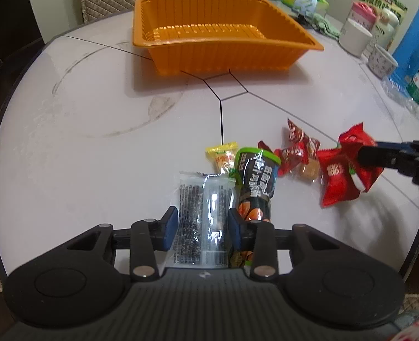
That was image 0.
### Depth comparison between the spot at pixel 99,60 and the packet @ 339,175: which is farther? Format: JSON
{"value": "spot at pixel 99,60"}

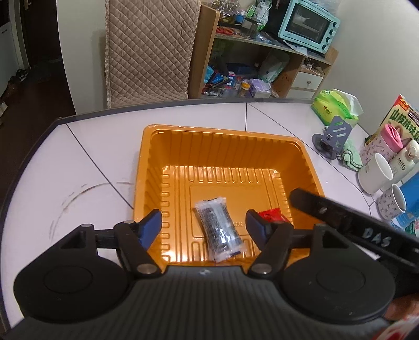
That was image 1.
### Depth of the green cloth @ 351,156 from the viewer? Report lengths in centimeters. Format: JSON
{"value_cm": 40.6}

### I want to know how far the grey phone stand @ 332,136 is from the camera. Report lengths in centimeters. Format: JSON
{"value_cm": 39.7}

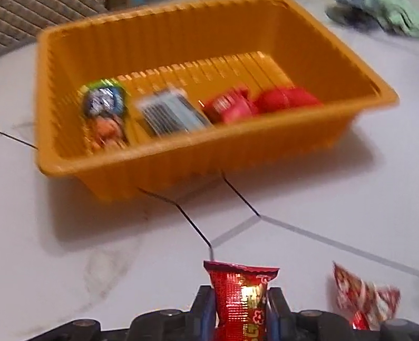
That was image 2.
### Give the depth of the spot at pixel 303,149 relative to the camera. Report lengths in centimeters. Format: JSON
{"value_cm": 33.6}

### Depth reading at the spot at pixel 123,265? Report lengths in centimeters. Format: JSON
{"value_cm": 26.0}

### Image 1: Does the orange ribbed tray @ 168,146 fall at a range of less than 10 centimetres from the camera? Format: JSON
{"value": false}

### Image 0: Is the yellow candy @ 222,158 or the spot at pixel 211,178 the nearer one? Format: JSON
{"value": "spot at pixel 211,178"}

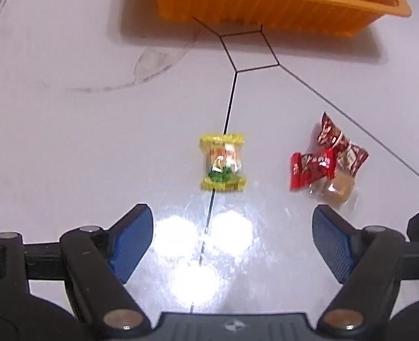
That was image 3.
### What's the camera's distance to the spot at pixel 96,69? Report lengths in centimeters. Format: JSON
{"value_cm": 30.5}

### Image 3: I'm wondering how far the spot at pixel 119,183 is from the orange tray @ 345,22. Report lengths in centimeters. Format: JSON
{"value_cm": 27.4}

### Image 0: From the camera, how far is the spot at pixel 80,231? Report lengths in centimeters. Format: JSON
{"value_cm": 16.3}

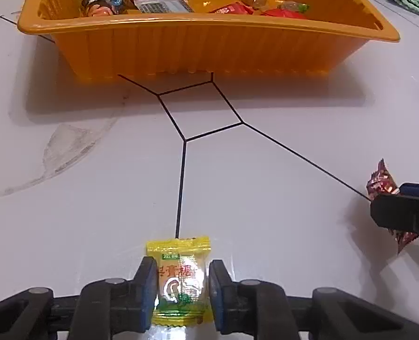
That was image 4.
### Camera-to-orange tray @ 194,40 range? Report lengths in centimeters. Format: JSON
{"value_cm": 22.1}

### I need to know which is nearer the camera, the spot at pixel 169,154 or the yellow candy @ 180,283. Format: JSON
{"value": "yellow candy @ 180,283"}

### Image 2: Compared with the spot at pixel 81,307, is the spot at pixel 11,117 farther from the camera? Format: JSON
{"value": true}

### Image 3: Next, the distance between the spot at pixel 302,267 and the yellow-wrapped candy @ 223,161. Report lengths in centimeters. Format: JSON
{"value_cm": 9.7}

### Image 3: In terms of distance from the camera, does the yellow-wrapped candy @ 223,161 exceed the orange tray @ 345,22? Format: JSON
{"value": false}

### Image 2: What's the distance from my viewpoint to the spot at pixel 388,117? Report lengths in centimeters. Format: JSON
{"value_cm": 38.0}

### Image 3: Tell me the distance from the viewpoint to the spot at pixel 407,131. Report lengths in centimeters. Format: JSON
{"value_cm": 33.4}

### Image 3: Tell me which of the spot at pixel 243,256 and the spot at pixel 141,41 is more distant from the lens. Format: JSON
{"value": "spot at pixel 141,41"}

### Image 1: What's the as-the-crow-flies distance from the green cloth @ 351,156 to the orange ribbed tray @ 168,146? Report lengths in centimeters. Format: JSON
{"value_cm": 45.5}

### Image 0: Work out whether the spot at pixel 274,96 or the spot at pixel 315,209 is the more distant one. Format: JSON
{"value": "spot at pixel 274,96"}

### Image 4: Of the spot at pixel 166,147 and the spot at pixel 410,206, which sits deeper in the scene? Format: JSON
{"value": "spot at pixel 166,147"}

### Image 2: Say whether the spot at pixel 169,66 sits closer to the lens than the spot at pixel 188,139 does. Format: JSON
{"value": false}

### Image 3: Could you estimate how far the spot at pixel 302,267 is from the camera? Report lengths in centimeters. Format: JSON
{"value_cm": 26.4}

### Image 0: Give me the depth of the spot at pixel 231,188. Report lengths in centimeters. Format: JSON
{"value_cm": 16.8}

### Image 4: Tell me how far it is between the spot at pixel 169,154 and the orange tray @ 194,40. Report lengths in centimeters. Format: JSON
{"value_cm": 7.8}

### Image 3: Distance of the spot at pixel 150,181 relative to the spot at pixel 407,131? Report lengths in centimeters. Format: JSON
{"value_cm": 24.9}

